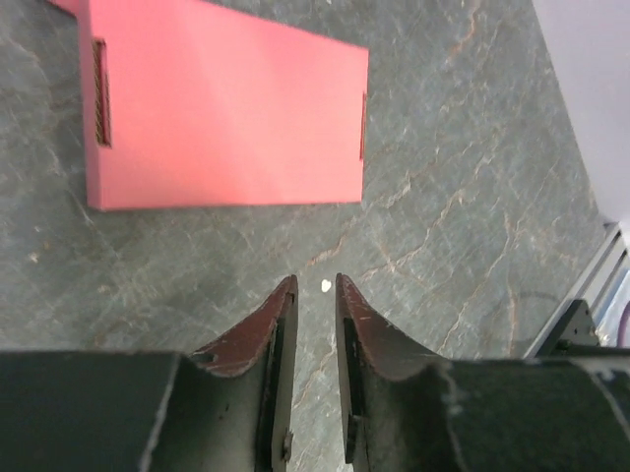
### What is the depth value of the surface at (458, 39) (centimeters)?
Approximately 35cm.

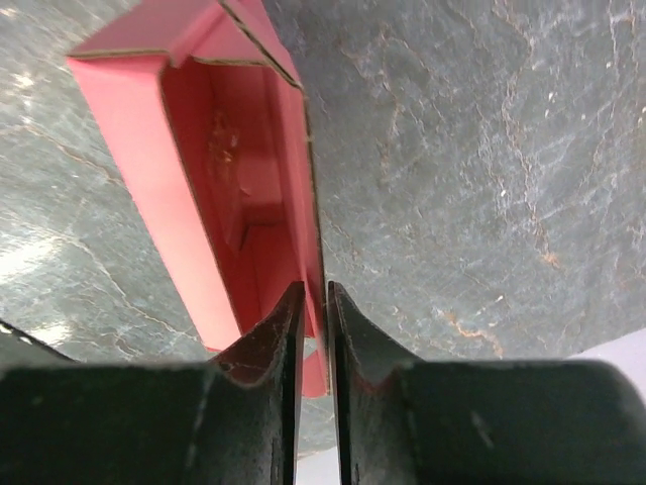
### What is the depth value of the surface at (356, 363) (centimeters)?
Approximately 8cm.

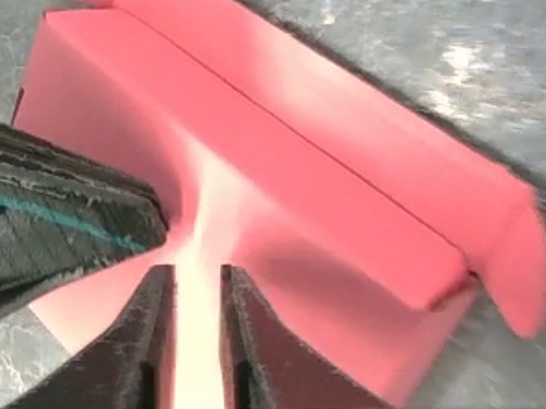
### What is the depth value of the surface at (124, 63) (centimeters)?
Approximately 18cm.

